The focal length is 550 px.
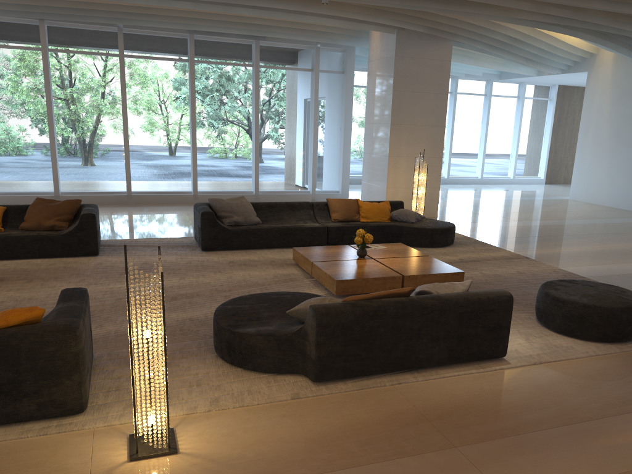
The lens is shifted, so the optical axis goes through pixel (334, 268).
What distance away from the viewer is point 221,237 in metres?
7.72

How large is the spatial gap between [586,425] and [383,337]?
1.44 meters

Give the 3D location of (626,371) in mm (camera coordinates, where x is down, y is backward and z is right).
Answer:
(823, -4390, 2341)

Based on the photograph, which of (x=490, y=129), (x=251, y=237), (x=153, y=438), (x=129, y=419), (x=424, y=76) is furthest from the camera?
(x=490, y=129)

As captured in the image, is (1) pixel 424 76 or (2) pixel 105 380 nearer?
(2) pixel 105 380

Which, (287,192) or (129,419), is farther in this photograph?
(287,192)

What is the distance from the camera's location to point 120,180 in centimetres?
1171

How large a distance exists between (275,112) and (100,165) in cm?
396

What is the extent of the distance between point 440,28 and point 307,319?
26.3ft

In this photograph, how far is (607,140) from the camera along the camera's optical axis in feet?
47.6

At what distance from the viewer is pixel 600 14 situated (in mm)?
8375

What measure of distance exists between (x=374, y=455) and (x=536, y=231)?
8341 millimetres

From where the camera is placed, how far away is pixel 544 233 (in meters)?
10.3

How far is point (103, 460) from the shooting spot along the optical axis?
2.98m

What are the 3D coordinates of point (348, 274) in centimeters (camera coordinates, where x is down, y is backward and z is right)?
(6, -603, 15)

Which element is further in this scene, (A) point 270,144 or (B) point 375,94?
(A) point 270,144

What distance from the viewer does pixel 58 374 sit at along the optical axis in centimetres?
326

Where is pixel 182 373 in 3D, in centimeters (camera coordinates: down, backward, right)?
(77, -401, -112)

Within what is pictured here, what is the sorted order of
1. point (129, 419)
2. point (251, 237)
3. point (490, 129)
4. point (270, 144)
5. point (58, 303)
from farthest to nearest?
point (490, 129) > point (270, 144) > point (251, 237) > point (58, 303) > point (129, 419)

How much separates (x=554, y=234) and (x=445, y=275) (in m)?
4.96

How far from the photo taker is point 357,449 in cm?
318

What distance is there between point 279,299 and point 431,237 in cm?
428

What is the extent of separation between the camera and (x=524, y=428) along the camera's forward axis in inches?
137
